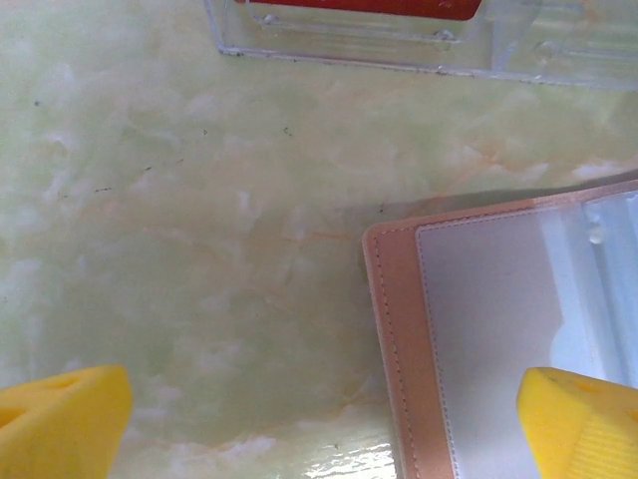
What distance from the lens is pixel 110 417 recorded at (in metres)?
0.086

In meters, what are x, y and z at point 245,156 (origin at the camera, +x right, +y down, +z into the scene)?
(-0.026, -0.029, 0.138)

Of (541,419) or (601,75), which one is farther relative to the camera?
(601,75)

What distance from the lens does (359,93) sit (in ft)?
0.459

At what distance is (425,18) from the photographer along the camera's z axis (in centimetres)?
14.2

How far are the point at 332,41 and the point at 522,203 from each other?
0.087m

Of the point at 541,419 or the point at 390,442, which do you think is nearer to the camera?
the point at 541,419

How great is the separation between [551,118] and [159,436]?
0.175 m

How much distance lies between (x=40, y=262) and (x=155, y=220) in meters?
0.042

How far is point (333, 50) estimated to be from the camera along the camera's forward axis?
0.463ft

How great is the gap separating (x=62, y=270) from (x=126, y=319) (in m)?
0.028

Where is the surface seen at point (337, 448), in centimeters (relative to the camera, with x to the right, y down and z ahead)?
(0.6, 6.9, 12.9)

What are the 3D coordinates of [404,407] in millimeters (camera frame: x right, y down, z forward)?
(27, 53, 122)

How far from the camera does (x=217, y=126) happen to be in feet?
0.454

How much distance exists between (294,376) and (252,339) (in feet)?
0.061

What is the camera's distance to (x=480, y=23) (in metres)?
0.142

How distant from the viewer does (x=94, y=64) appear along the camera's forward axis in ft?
0.460

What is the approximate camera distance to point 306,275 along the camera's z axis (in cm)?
13.4

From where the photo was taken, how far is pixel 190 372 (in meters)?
0.131

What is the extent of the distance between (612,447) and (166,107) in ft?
0.494
